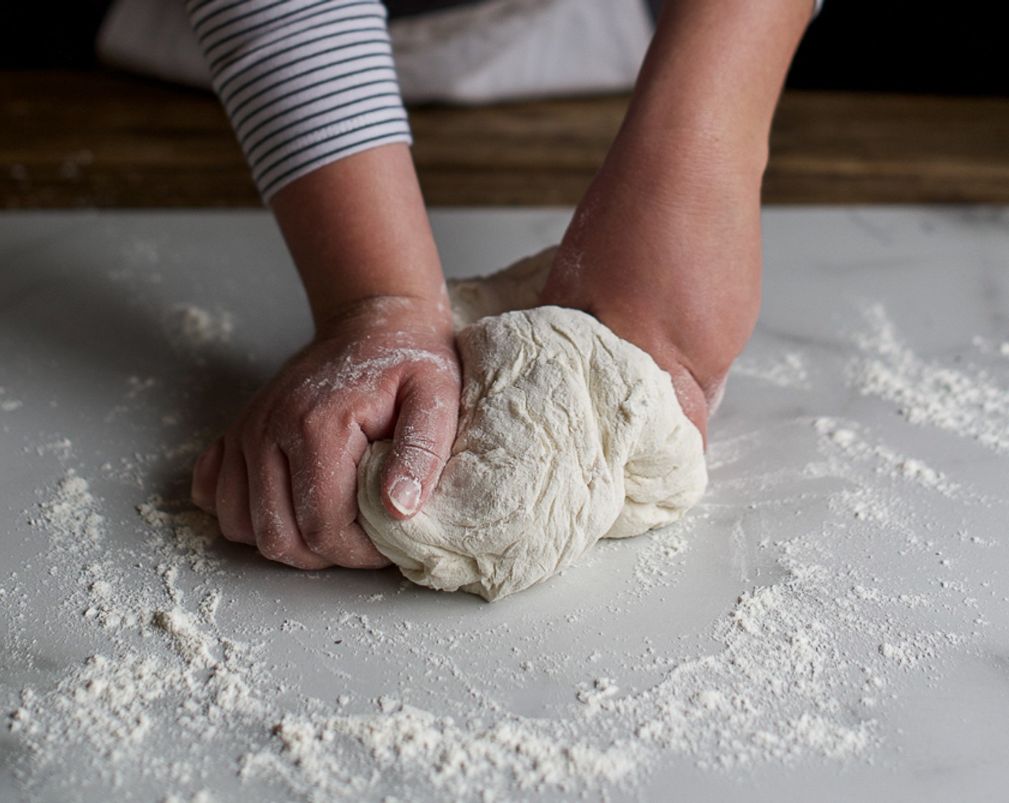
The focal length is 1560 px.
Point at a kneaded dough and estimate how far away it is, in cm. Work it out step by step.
Position in the image: (539, 449)
Endpoints: (424, 585), (627, 343)
Apparent size = √((627 − 424)² + (585 − 343)²) = 316 px
Actual size ≈ 15.5 cm
Depth = focal length × actual size / apparent size = 1560 × 15.5 / 316 = 76.5 cm
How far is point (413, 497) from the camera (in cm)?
73.3
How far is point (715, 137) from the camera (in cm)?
82.9
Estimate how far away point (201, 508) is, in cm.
80.2
